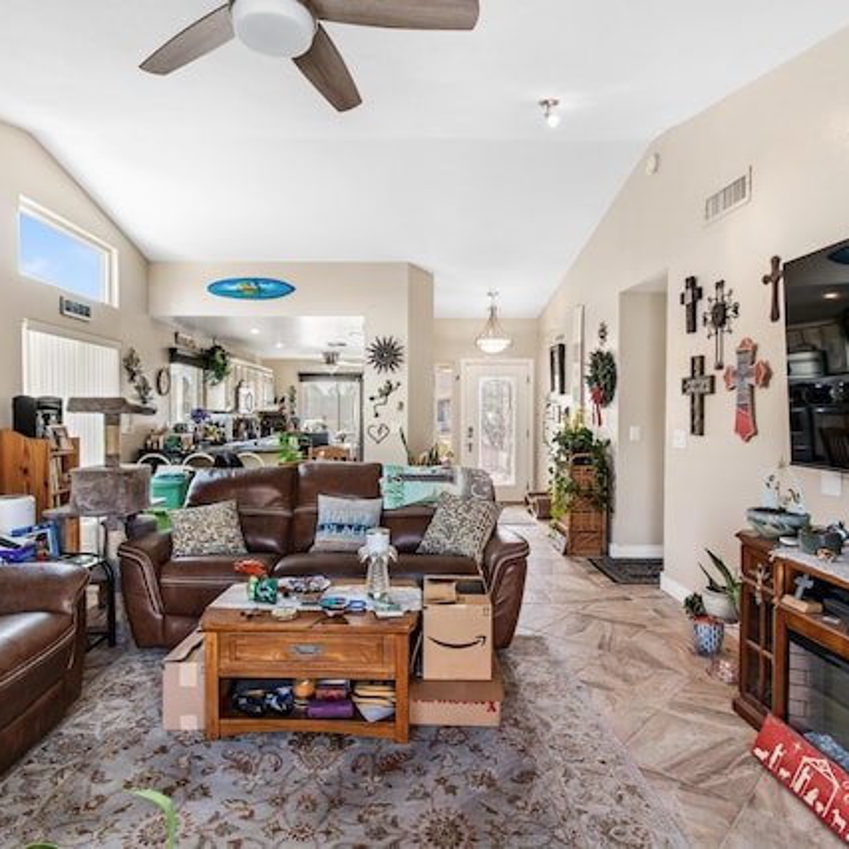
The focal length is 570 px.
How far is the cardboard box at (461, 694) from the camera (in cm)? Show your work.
Edge pixels: (408, 697), (503, 697)
Real size ≈ 38.9 cm
Size in the image = 503 - 408 = 95 px
Depth = focal length × real size / size in the image = 570 × 38.9 / 95 = 233.4 cm
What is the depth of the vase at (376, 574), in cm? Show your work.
Edge pixels: (377, 552), (377, 600)
Real size ≈ 22.0 cm
Size in the image = 600 - 552 = 48 px
Depth = focal length × real size / size in the image = 570 × 22.0 / 48 = 261.2 cm
